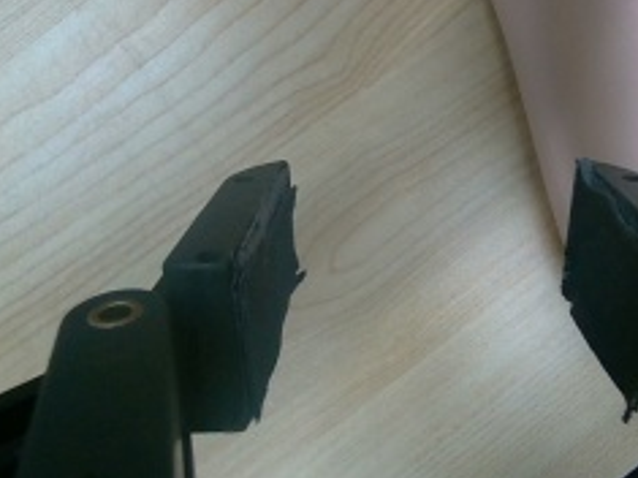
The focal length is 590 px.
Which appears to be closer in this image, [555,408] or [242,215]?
[242,215]

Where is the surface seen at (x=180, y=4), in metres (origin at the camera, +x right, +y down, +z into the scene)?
(-0.049, -0.085, 0.217)

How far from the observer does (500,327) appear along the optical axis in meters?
0.212

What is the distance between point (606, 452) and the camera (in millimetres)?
210

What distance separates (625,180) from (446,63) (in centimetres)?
12.8

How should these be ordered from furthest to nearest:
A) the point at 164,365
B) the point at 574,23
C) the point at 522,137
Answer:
the point at 522,137
the point at 574,23
the point at 164,365

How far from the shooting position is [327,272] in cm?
21.7

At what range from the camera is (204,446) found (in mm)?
223

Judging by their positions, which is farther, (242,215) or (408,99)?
(408,99)

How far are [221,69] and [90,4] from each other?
0.052 m

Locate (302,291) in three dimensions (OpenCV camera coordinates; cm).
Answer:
(-0.5, 1.9, 21.8)

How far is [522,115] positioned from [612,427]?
0.398 ft

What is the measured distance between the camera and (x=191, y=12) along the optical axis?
217 millimetres

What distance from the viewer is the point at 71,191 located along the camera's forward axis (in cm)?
22.3

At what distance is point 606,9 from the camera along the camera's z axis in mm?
145

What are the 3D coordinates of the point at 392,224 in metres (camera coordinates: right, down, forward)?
(0.027, -0.006, 0.214)

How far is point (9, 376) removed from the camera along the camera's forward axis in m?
0.228

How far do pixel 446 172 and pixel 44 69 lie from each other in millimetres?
150

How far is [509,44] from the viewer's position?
197 millimetres

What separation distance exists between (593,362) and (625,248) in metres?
0.144

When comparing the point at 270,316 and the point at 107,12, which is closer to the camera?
the point at 270,316

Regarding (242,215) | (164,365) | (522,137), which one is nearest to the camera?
(164,365)

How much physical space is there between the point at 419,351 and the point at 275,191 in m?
0.130
